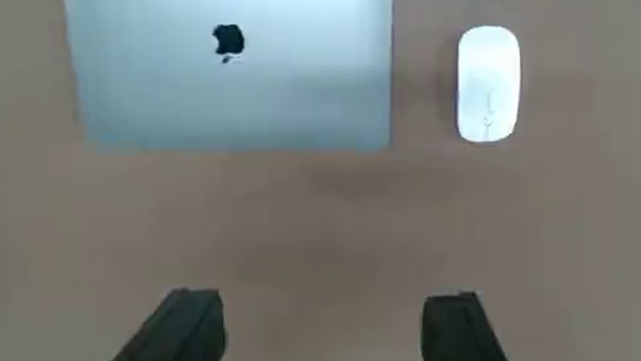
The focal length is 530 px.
Input: Give me the depth of the MacBook. A rough figure will do. Write numbers in words.
Output: four hundred ninety-three millimetres
Input: What is the maximum extent of the white mouse? A rough figure will do. Write numbers in words.
Output: one hundred twelve millimetres
Input: Could a parallel gripper set to 100 millimetres close around the white mouse? Return a boolean.
Output: true
